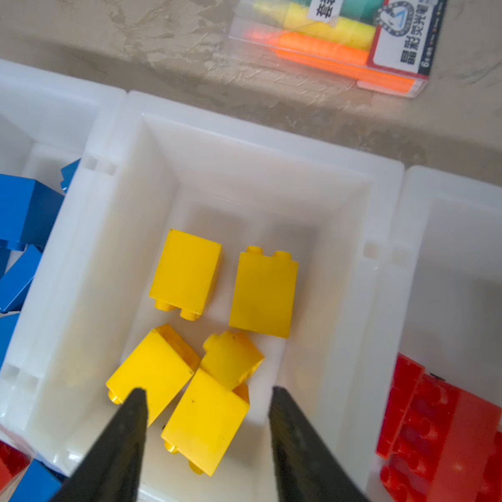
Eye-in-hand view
If the blue brick at (8, 293) is tapped gently on its left side as the camera sees it, so it shifts a bit, are the small yellow brick at (159, 368) and the blue brick at (8, 293) closer together or further apart afterwards?
A) closer together
B) further apart
=> A
If a cover slid in from the right edge of the image, would the small yellow brick at (159, 368) be hidden before or after the blue brick at (8, 293)?
A) after
B) before
=> B
